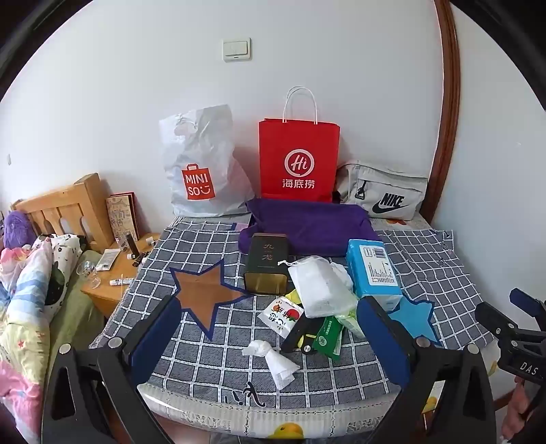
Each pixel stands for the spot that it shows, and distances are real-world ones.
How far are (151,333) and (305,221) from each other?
560mm

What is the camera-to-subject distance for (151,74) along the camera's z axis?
18.93 inches

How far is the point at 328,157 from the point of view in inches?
22.04

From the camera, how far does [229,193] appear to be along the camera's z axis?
1.844ft

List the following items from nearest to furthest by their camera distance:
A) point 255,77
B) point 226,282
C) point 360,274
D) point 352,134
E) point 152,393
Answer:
point 152,393 < point 360,274 < point 226,282 < point 255,77 < point 352,134

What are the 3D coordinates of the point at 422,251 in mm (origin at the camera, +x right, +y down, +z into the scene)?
(460, 43, 508)

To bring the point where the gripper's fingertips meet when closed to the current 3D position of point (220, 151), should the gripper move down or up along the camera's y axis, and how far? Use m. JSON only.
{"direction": "up", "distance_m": 0.251}

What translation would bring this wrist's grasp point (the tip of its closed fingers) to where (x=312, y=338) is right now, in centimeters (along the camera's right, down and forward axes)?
(6.9, 12.6, 17.4)

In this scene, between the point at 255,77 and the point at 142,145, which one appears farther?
the point at 142,145

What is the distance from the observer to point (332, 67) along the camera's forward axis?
48.9 cm

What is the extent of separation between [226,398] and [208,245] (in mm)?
366

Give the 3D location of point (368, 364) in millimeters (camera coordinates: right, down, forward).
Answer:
(164, 212, 275)

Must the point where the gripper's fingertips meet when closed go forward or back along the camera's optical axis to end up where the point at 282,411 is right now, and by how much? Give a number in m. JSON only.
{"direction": "forward", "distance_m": 0.095}

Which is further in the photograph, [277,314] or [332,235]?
[332,235]

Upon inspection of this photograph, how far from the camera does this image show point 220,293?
0.40 m

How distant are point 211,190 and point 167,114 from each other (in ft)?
1.20

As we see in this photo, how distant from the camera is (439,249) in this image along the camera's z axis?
510 millimetres

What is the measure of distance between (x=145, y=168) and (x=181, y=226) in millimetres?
354

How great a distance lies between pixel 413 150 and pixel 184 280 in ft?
2.93

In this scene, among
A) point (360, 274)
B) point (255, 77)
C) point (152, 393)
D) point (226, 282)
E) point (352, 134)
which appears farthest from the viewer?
point (352, 134)

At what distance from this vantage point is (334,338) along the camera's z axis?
299 mm

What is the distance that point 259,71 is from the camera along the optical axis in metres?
0.51

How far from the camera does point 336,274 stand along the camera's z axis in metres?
0.35

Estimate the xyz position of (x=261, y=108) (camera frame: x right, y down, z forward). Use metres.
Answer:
(-0.027, -0.413, 0.583)

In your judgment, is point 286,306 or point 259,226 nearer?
point 286,306

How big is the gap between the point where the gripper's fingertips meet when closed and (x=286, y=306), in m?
0.24

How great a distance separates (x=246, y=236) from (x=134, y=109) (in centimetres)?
65.6
